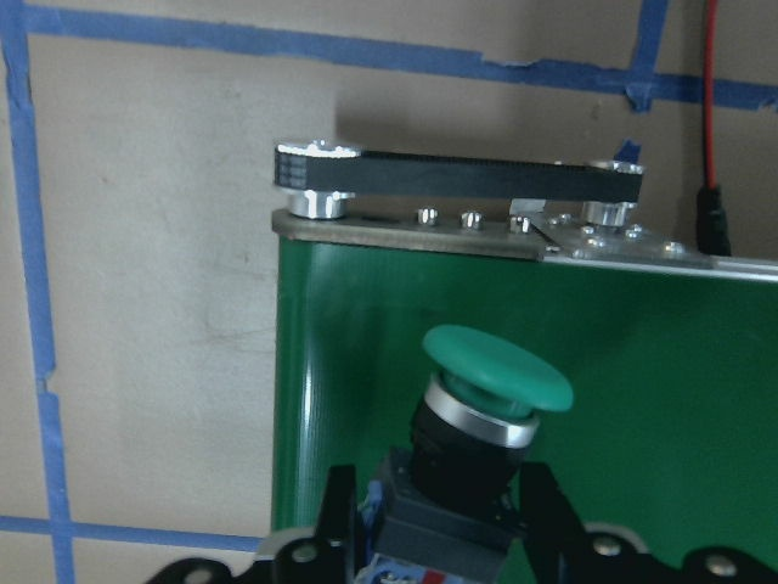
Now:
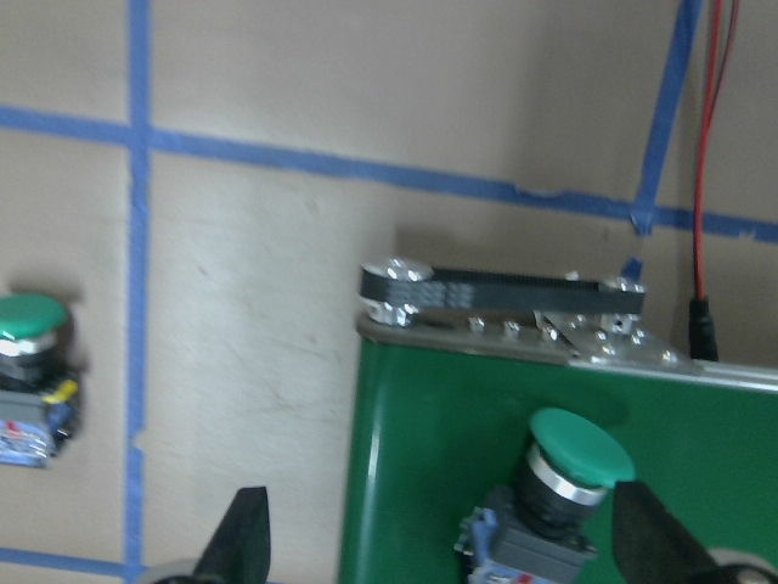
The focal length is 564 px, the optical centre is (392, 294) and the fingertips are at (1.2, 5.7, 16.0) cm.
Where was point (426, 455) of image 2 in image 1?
[366, 381]
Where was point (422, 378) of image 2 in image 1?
[357, 284]
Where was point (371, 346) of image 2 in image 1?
[288, 245]
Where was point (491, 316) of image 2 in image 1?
[448, 208]
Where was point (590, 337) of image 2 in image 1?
[573, 232]
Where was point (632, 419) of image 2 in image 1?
[627, 325]
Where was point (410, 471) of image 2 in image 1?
[348, 400]
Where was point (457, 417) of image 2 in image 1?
[404, 331]
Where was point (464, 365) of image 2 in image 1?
[409, 264]
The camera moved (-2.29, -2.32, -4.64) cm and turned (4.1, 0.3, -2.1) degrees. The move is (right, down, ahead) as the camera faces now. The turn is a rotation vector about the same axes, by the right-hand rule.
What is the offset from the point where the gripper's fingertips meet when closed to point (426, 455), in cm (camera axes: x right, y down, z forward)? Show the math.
In image 1: (366, 381)
Lens distortion: small
Corrected for the turn = (366, 381) rotated by (-4.1, -0.3, 2.1) degrees = (359, 422)
Shift in x = 359 - 426 = -67 px
Pixels from centre = 359 - 392 = -33 px
Depth = (focal length * move right - pixels from centre * move ahead) / shift = (564 * (-2.29) - (-33) * (-4.64)) / (-67) = (-1291.56 - 153.12) / (-67) = -1444.68 / (-67) = 21.6 cm
Right of the camera = (x - centre x) * depth / focal length = (426 - 392) * 21.6 / 564 = 1.3 cm
Down from the camera = (y - centre y) * depth / focal length = (455 - 294) * 21.6 / 564 = 6.2 cm
Offset = (right, down, depth) - fingertips = (1.3, 6.2, 21.6) - (1.2, 5.7, 16.0) = (0.1, 0.5, 5.6) cm
If I closed now, would that point be between the fingertips? no
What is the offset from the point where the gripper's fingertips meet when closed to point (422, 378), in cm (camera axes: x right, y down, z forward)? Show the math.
In image 1: (357, 284)
Lens distortion: small
Corrected for the turn = (357, 284) rotated by (-4.1, -0.3, 2.1) degrees = (354, 323)
Shift in x = 354 - 422 = -68 px
Pixels from centre = 354 - 392 = -38 px
Depth = (focal length * move right - pixels from centre * move ahead) / shift = (564 * (-2.29) - (-38) * (-4.64)) / (-68) = (-1291.56 - 176.32) / (-68) = -1467.88 / (-68) = 21.6 cm
Right of the camera = (x - centre x) * depth / focal length = (422 - 392) * 21.6 / 564 = 1.1 cm
Down from the camera = (y - centre y) * depth / focal length = (378 - 294) * 21.6 / 564 = 3.2 cm
Offset = (right, down, depth) - fingertips = (1.1, 3.2, 21.6) - (1.2, 5.7, 16.0) = (-0.1, -2.5, 5.6) cm
If I closed now, would that point be between the fingertips? no
